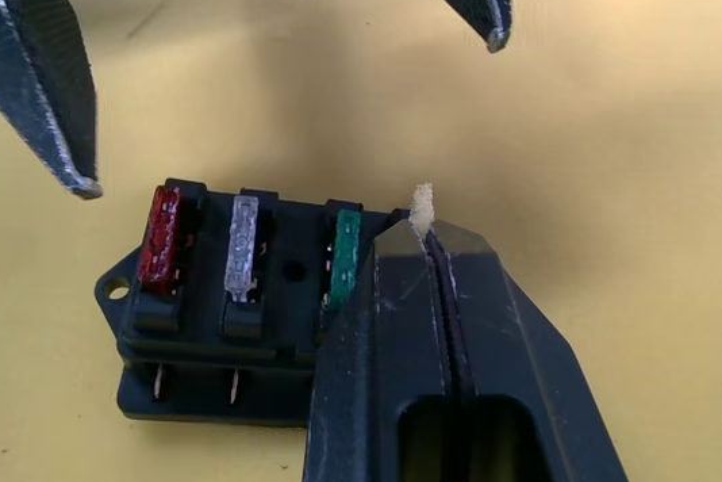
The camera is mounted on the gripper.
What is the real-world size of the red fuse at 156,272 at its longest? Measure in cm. about 2.2 cm
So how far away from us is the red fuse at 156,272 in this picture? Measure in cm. about 10.1 cm
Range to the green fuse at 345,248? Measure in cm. about 10.7 cm
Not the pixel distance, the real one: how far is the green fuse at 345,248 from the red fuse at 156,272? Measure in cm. about 3.7 cm
